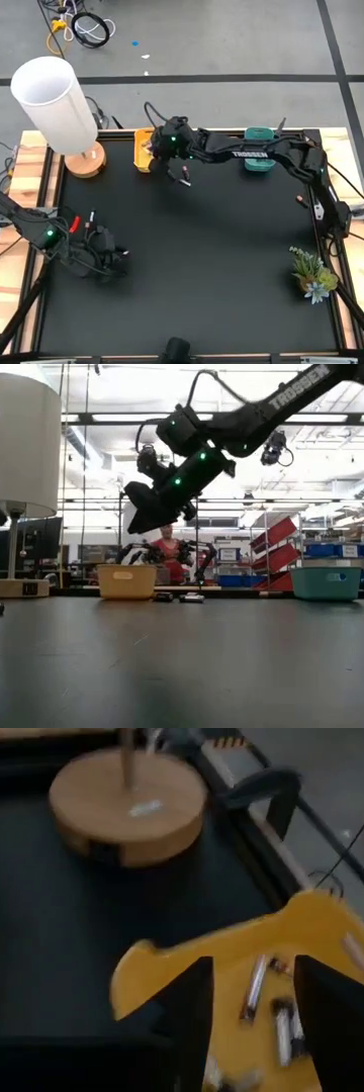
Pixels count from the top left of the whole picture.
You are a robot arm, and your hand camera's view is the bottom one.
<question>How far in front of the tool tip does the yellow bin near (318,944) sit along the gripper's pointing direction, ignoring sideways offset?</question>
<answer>117 millimeters</answer>
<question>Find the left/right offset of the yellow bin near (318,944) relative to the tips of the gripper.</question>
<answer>60 millimeters right</answer>
